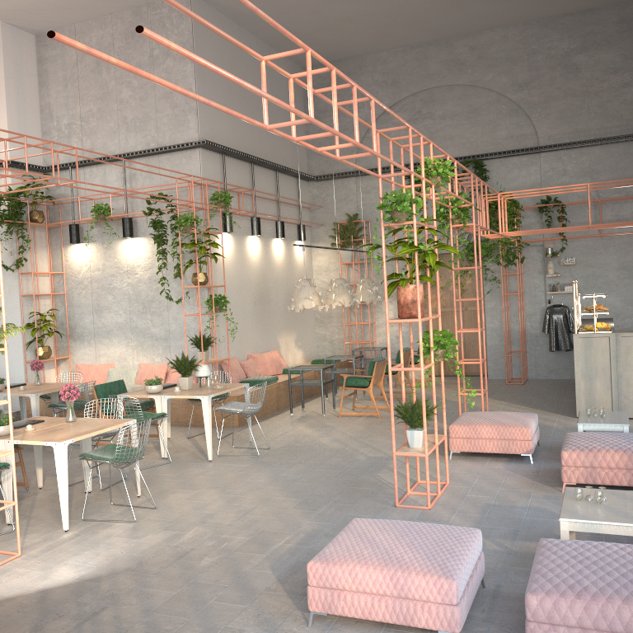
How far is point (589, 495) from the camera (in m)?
5.204
